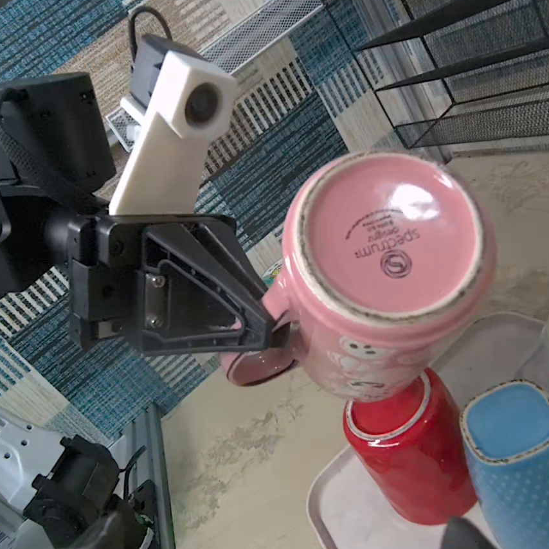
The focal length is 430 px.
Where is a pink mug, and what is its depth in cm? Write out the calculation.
Pixel: (377, 290)
Endpoints: (283, 250), (462, 330)
Size in the image = √((462 − 283)² + (330 − 250)²) = 196 px
Actual size ≈ 7.8 cm
Distance = focal length × actual size ÷ size in the image = 430 × 7.8 ÷ 196 = 17.1 cm
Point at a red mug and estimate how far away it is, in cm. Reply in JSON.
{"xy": [403, 432], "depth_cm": 30.1}
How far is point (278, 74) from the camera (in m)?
0.775
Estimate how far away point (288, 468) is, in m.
0.475
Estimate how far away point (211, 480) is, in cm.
54.1
